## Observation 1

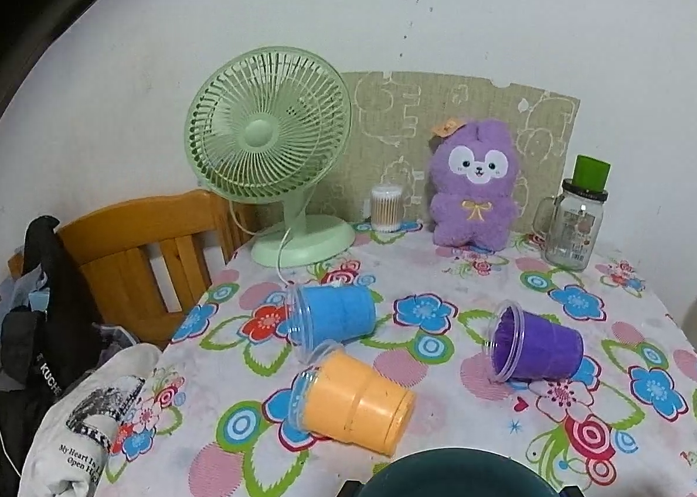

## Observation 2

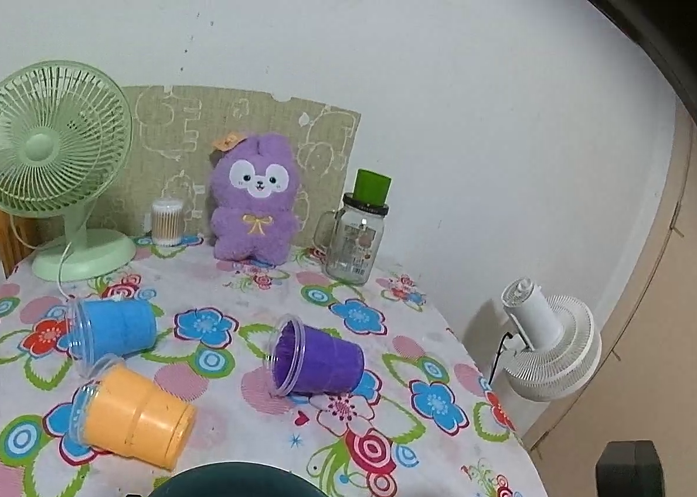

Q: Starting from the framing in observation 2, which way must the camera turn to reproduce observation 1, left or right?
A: left
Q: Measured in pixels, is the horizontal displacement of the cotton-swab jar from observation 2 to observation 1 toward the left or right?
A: right
